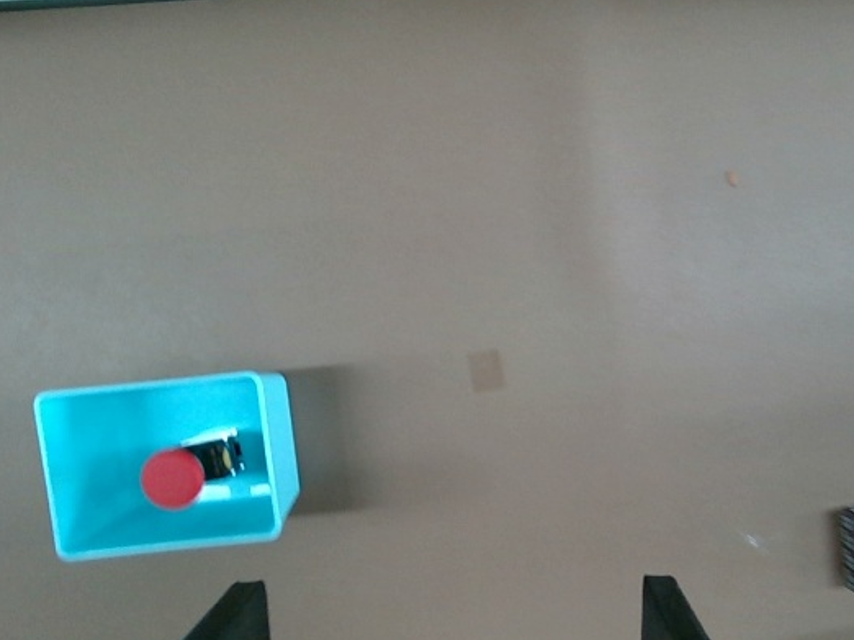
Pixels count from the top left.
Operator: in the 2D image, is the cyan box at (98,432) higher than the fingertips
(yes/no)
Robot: Yes.
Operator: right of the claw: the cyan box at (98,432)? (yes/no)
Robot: No.
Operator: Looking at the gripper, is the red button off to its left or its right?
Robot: Left.
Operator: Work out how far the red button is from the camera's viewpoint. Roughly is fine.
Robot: About 0.39 metres.
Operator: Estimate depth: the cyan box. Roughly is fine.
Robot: About 0.44 metres.
